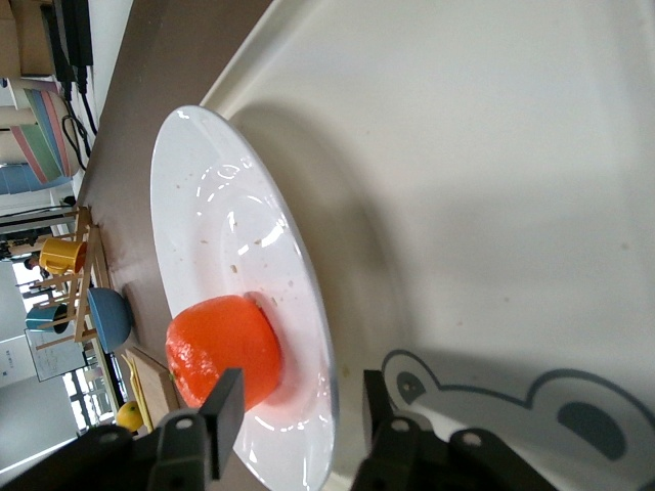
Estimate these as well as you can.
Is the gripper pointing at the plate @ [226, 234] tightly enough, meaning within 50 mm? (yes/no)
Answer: no
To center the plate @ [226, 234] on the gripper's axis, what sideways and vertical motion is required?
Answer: Left by 0.056 m, up by 0.056 m.
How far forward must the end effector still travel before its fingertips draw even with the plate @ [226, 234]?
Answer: Approximately 0.105 m.
